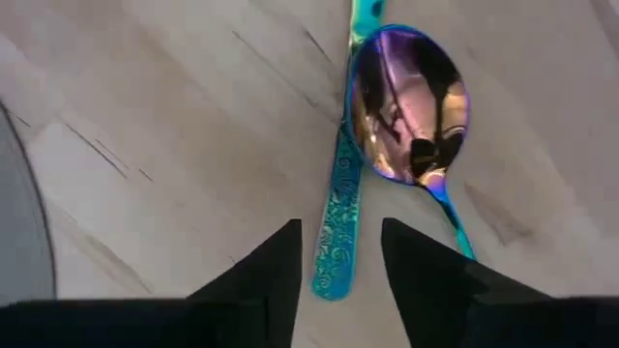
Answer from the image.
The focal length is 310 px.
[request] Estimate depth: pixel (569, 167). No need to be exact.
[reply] 13 cm
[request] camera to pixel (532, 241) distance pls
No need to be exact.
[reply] 15 cm
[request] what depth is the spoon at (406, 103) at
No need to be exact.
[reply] 11 cm
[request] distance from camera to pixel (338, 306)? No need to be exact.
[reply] 16 cm
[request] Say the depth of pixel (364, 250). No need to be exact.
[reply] 15 cm
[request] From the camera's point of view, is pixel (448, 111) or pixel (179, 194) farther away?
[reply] Pixel (179, 194)
